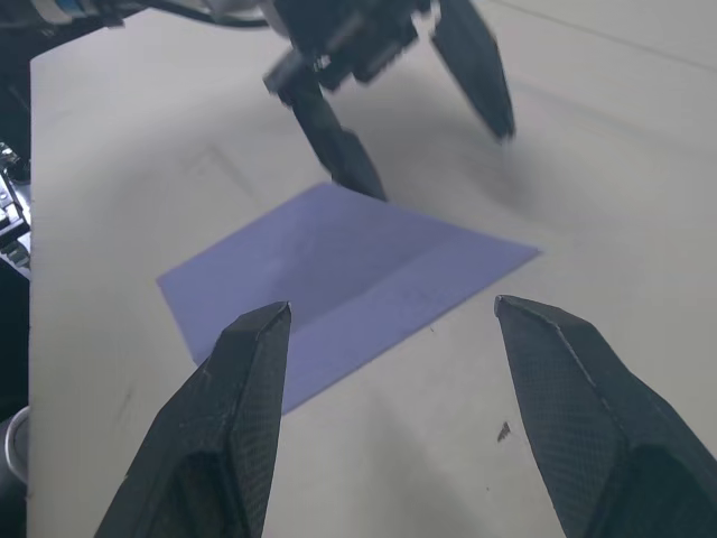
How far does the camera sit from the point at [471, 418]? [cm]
14.8 cm
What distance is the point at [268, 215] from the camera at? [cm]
23.7 cm
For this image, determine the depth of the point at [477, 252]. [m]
0.192 m
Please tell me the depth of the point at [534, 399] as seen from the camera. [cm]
8.4 cm
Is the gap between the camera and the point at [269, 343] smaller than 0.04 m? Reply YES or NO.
NO
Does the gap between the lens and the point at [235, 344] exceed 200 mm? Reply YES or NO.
NO
